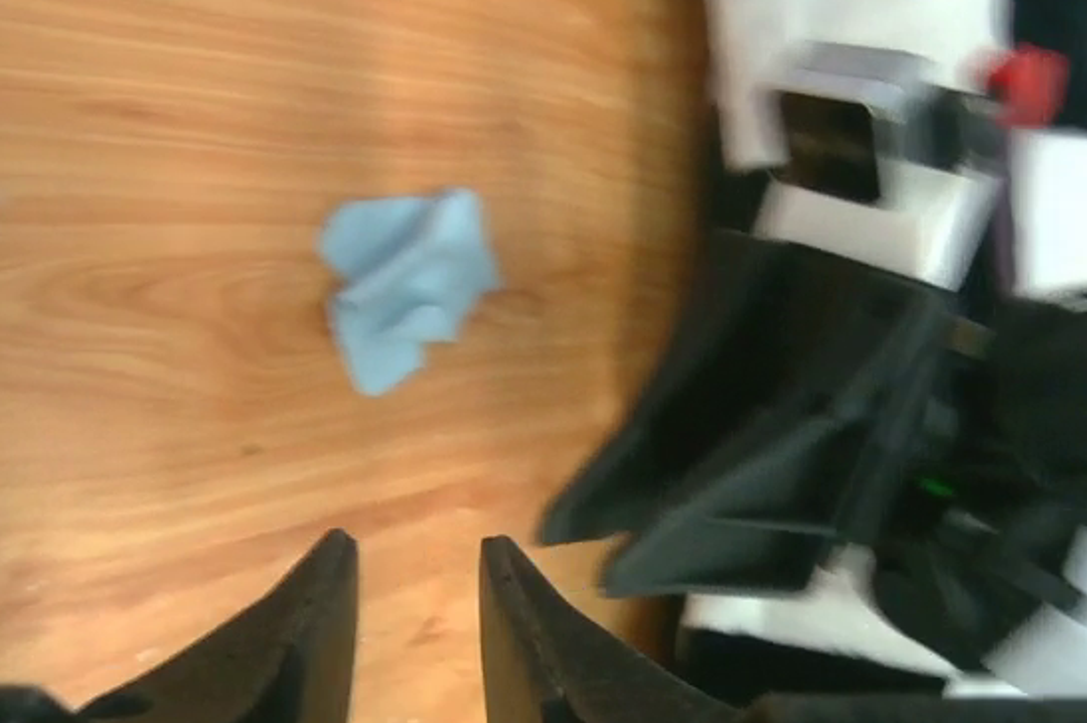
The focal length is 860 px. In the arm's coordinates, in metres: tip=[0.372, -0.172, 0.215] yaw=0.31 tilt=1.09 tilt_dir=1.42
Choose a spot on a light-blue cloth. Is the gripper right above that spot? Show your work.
Light-blue cloth: pixel (404, 243)
Going straight down, the gripper lands at: (55, 502)
Gap right in the picture ≈ 0.146 m
Gap up in the picture ≈ 0.117 m
Picture right, in the arm's axes = (cos(yaw), sin(yaw)) = (cos(0.31), sin(0.31)) = (0.952, 0.305)
Picture up, in the arm's axes = (-sin(yaw), cos(yaw)) = (-0.305, 0.952)
Move = gap right × picture right + gap up × picture up = 0.146 × (0.952, 0.305) + 0.117 × (-0.305, 0.952) = (0.103, 0.156) m
Goal = tip + move = (0.372, -0.172) + (0.103, 0.156) = (0.475, -0.016) m
Length of the move = √(0.103² + 0.156²) = 0.187 m
Lined up (within 0.02 m)? 0.187 ≥ 0.02, so no
